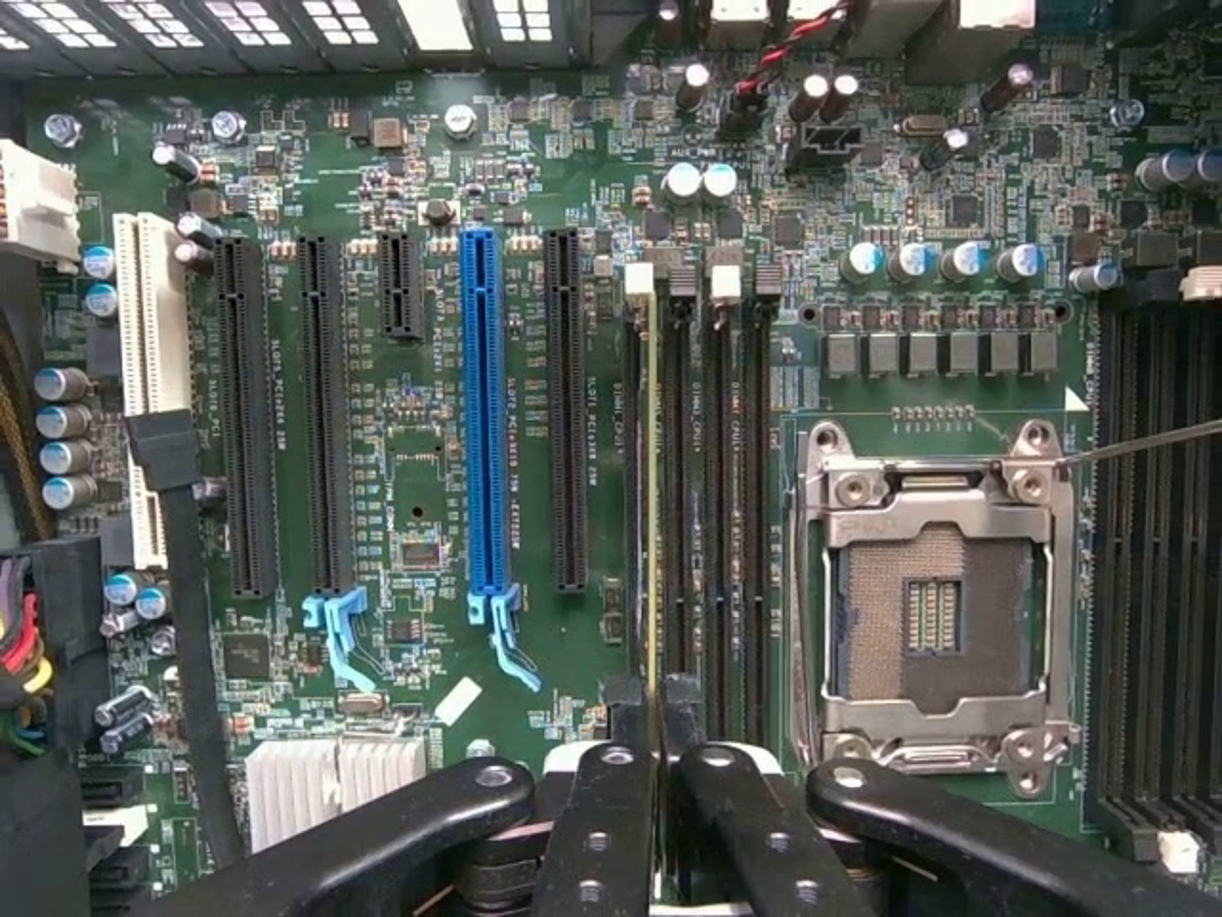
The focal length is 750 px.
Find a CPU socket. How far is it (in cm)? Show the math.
Location: (940, 602)
Edge pixels: (934, 459), (939, 772)
Size in pixels = √((939 − 934)² + (772 − 459)²) = 313 px
True size ≈ 8.4 cm
Depth = focal length × true size / size in pixels = 750 × 8.4 / 313 = 20.1 cm
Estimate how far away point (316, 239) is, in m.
0.185
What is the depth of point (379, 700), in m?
0.201
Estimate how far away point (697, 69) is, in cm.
17.9
